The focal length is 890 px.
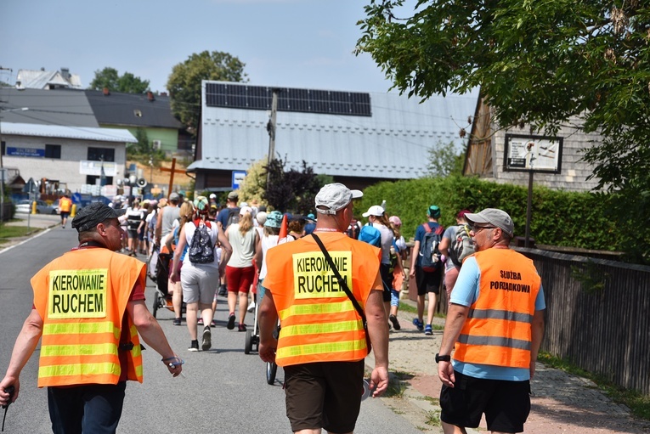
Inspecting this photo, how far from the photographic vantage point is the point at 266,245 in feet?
36.7

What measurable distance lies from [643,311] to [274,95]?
19.8 metres

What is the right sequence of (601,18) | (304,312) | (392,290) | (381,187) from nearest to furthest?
(304,312) < (601,18) < (392,290) < (381,187)

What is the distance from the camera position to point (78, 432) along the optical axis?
4.45 m

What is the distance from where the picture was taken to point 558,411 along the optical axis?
8.31m

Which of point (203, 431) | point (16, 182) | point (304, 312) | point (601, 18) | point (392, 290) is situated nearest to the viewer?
point (304, 312)

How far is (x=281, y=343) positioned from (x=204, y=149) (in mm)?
45070

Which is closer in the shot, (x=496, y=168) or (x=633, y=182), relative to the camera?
(x=633, y=182)

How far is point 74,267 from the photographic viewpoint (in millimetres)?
4496

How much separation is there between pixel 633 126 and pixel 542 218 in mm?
13849

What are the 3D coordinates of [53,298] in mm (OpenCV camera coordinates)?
(-1374, 412, 4477)

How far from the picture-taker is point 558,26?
806 cm

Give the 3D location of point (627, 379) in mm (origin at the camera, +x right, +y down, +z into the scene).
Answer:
(3186, 1709, 9328)

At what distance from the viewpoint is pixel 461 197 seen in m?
20.2

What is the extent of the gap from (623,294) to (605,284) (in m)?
0.49

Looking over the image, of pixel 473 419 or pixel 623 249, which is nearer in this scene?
pixel 473 419

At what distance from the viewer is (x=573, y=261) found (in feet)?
36.1

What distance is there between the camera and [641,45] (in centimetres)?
834

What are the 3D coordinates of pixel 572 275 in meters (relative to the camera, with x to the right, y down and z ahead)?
(3.03, 0.72, 10.84)

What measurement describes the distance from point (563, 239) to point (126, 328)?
740 inches

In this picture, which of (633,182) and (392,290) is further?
(392,290)

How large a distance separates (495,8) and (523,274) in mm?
4184

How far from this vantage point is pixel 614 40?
8242 mm
